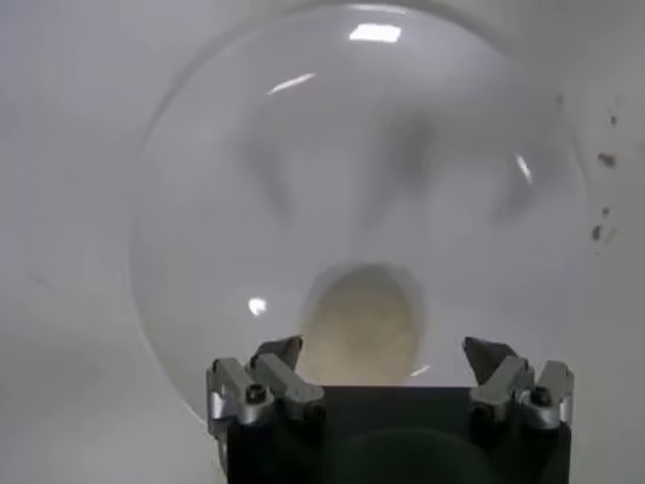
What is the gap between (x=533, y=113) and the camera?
273mm

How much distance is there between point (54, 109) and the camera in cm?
31.0

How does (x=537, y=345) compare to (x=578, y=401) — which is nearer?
(x=537, y=345)

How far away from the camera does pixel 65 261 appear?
0.32 m

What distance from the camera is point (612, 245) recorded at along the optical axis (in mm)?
309

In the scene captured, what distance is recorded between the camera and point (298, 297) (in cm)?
31.0

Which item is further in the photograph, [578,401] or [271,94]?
[578,401]

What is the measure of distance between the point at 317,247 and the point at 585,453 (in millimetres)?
267

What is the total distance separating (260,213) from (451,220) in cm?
13.6

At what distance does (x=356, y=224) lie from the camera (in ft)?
1.01

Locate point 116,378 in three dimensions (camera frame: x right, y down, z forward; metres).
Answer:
(-0.146, 0.097, 0.319)

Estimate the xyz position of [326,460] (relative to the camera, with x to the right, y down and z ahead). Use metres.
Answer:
(0.001, 0.062, 0.122)

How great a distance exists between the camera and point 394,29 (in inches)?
10.97

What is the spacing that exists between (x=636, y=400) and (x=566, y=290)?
12.3cm

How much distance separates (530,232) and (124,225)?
0.29 m

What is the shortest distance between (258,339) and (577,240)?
0.23 metres

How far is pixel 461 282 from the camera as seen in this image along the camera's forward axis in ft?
1.01

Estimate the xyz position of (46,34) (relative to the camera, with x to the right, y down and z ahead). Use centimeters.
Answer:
(-18.5, -13.9, 30.8)

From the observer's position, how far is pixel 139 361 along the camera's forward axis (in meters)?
0.32

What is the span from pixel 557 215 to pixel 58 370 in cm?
36.6

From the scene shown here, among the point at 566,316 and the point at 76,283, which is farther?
the point at 76,283
